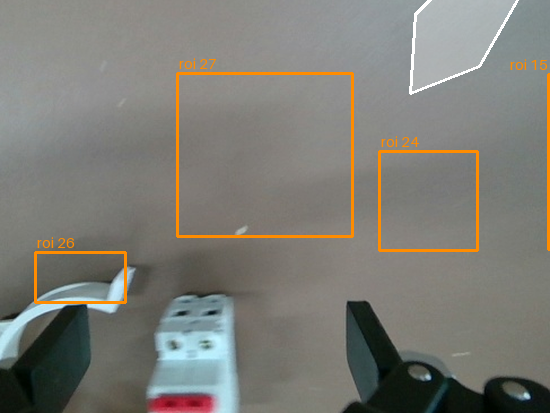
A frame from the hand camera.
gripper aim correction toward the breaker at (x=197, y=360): Left 0.6 in; down 2.3 in.
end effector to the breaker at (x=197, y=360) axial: 2.4 in.
